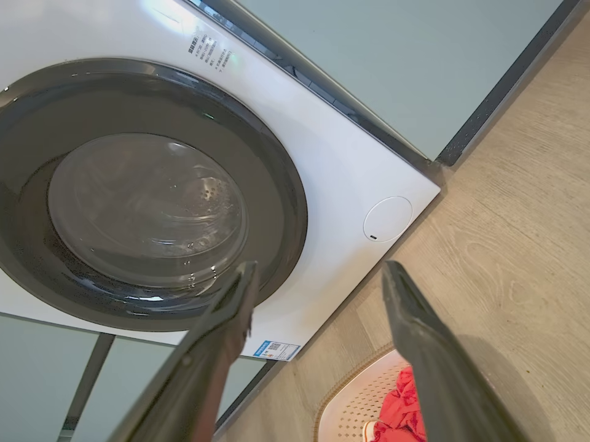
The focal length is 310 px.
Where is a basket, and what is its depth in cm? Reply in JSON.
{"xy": [354, 405], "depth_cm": 52.9}
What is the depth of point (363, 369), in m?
0.493
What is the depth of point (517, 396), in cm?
42.0
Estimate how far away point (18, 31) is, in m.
0.343
